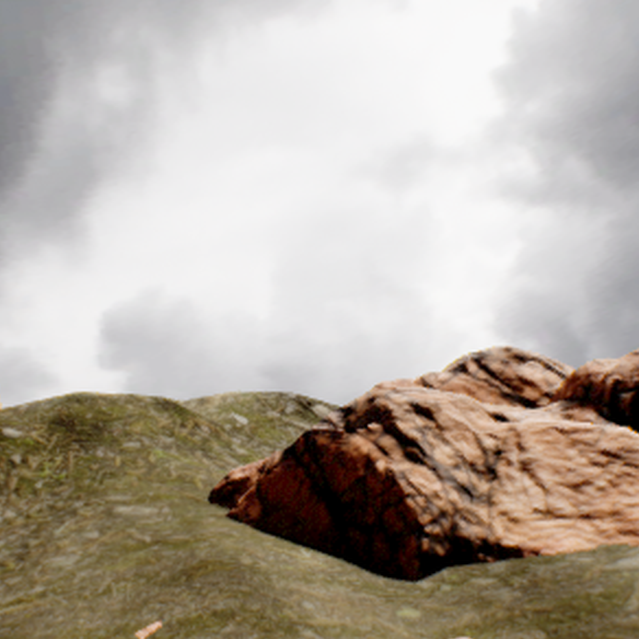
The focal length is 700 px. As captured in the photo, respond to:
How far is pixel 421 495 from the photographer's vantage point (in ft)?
75.2

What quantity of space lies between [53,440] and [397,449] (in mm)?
22379

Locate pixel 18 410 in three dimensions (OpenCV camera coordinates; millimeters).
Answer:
(-20326, 6255, 45288)

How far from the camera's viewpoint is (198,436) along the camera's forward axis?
41.5m

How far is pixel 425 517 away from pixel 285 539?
5148 mm

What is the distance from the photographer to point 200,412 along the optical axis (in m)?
48.1

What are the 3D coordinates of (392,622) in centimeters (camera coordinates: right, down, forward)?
(173, 761, 1768)

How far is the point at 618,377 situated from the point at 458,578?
12674 millimetres

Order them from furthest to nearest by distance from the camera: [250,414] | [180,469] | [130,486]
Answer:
[250,414] → [180,469] → [130,486]

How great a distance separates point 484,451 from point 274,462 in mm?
8042

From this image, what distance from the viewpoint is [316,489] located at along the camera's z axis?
2540 centimetres

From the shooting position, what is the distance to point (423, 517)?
22.2m

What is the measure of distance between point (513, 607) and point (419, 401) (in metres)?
11.2

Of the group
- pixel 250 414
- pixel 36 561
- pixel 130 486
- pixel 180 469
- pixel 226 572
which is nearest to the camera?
pixel 226 572

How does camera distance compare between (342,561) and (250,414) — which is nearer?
(342,561)

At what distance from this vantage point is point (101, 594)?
19973 mm

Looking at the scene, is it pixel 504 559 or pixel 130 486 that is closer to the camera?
pixel 504 559

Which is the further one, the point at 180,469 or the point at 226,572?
the point at 180,469

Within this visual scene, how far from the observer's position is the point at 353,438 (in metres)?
26.3

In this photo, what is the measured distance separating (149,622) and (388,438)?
11303 mm

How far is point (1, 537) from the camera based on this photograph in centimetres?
2859

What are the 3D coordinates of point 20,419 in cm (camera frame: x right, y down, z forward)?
(-1921, 651, 4313)

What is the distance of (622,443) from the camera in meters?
24.3
